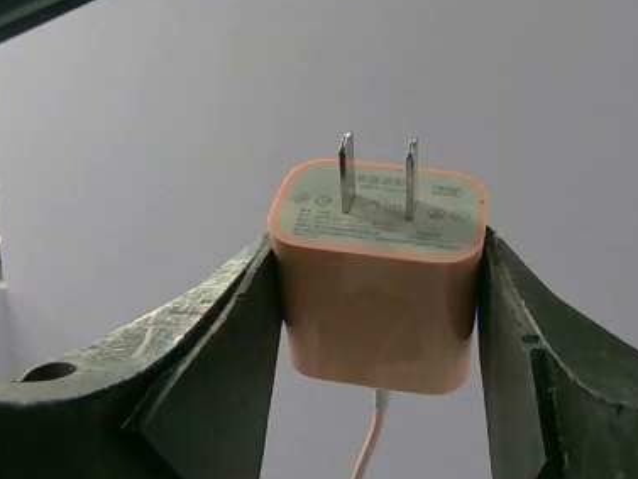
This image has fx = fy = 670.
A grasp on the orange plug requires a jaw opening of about 38 mm.
